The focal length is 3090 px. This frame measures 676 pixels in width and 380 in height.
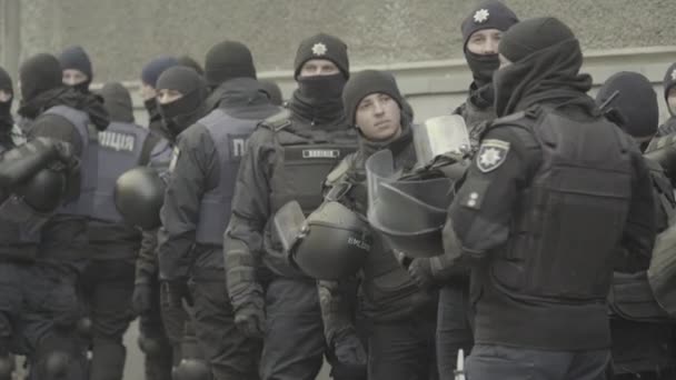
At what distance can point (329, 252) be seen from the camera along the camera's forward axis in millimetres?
13328

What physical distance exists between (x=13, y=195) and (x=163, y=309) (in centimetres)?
113

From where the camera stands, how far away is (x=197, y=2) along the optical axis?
906 inches

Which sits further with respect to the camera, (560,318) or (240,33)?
(240,33)

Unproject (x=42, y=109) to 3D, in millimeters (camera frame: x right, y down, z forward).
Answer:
(-1788, -488, 18719)

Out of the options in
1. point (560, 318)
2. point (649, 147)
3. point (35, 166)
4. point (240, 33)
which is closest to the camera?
point (560, 318)

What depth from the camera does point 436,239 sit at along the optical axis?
36.8 feet

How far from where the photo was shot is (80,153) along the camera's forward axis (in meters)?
18.3

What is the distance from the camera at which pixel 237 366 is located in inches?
615

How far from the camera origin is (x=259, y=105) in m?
16.5

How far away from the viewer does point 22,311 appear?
1786cm

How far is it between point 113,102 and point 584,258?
10236 mm

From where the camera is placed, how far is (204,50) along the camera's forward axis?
2291cm

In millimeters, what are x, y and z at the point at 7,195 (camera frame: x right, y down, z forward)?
(-1871, 28, 17484)

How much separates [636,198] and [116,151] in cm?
859

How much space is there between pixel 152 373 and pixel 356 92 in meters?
6.57

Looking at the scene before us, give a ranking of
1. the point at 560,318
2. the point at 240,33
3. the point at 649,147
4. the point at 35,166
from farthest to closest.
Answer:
the point at 240,33
the point at 35,166
the point at 649,147
the point at 560,318

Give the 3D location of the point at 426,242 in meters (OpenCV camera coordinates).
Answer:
(0.32, 0.19, 11.20)

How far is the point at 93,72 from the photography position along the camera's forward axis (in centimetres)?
2478

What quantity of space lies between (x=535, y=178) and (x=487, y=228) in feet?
0.99

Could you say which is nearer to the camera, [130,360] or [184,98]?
[184,98]

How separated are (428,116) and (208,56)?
229 cm
